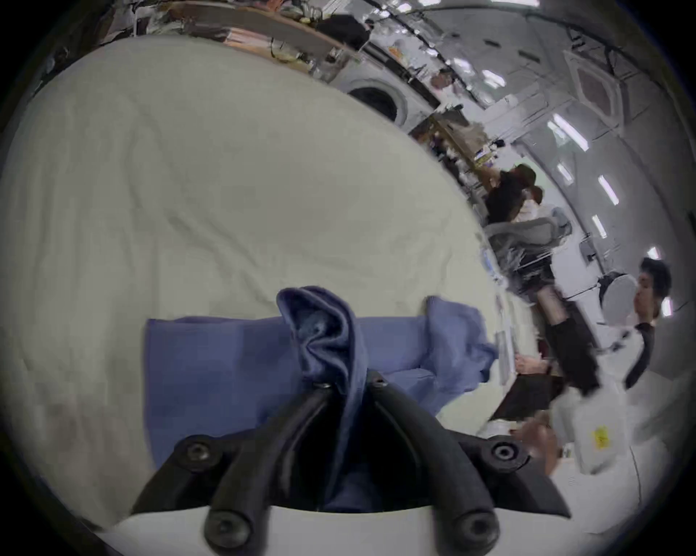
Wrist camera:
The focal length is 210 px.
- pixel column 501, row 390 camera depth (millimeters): 403
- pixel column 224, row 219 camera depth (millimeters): 154
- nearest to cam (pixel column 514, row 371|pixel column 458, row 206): pixel column 514, row 371
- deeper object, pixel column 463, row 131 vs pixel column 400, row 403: pixel column 463, row 131
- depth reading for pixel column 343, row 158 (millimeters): 315
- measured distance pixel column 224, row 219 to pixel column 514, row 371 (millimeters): 870
